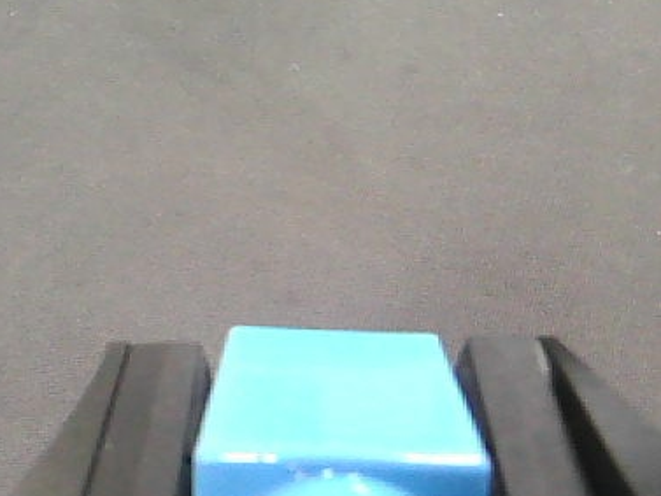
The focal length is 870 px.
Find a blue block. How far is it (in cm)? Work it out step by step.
Position in the image: (319, 410)
Edge pixels: (193, 473), (490, 473)
Apparent size = 490 - 193 = 297 px
True size ~ 3.0 cm
Depth = focal length * true size / apparent size = 870 * 3.0 / 297 = 8.8 cm
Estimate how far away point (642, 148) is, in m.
0.619
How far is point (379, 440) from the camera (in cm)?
9.2
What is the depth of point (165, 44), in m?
0.685
